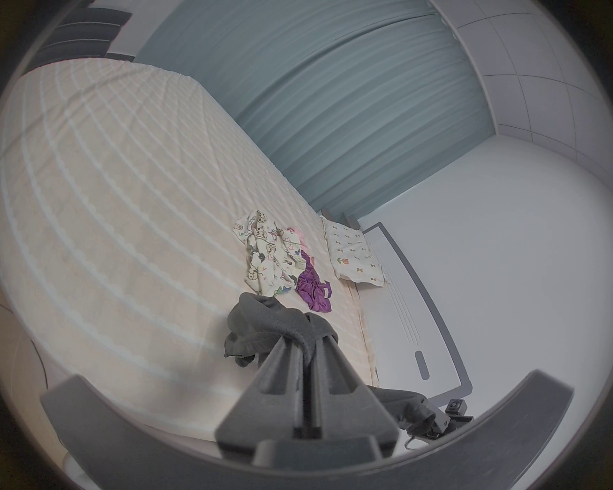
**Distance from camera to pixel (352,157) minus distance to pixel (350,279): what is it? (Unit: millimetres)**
441mm.

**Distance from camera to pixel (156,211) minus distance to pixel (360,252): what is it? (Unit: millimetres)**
-922mm.

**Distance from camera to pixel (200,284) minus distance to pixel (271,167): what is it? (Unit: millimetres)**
-827mm.

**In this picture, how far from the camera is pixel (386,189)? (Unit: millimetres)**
1663mm.

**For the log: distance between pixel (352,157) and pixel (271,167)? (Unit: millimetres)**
829mm.

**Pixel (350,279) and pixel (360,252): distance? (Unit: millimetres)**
275mm.

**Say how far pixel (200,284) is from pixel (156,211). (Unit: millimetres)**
194mm.

